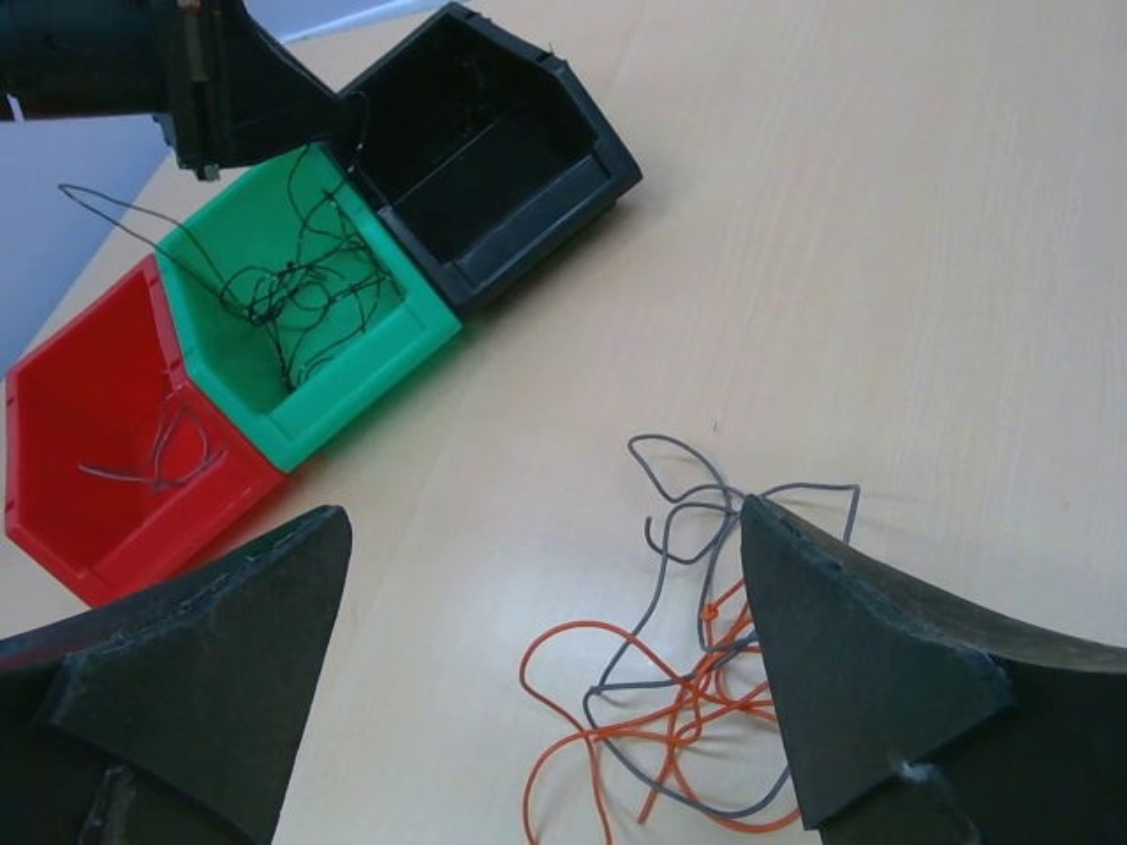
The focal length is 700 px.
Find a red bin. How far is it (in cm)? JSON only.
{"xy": [131, 474], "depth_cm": 44.1}
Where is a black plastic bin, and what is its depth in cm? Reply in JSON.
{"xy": [490, 159], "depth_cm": 45.4}
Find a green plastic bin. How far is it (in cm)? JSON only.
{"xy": [349, 361], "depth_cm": 34.7}
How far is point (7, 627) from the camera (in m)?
0.43
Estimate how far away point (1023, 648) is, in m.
0.07
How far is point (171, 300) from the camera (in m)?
0.39
